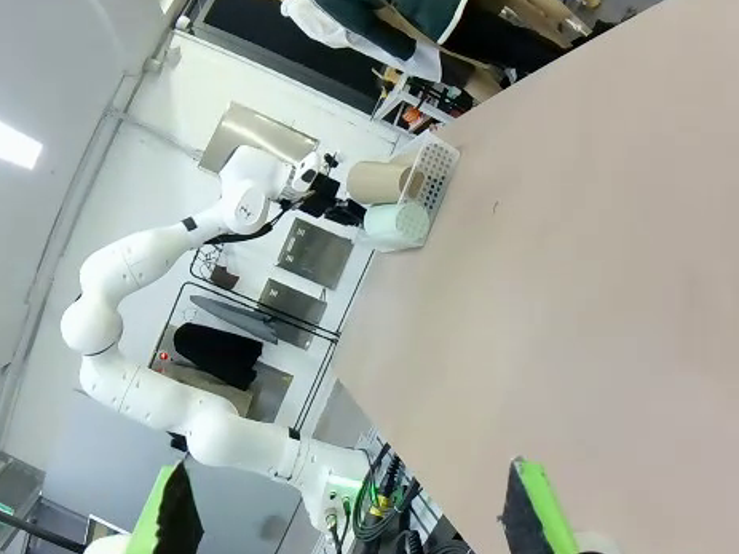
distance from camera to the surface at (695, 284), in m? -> The depth is 0.368 m.
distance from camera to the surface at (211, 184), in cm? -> Estimated at 439.6 cm.
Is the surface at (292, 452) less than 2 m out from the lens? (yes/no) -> Yes.
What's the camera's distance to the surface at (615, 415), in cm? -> Somewhere near 39.5 cm.
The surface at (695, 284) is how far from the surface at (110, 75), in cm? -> About 405.1 cm apart.
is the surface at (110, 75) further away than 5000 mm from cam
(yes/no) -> No.
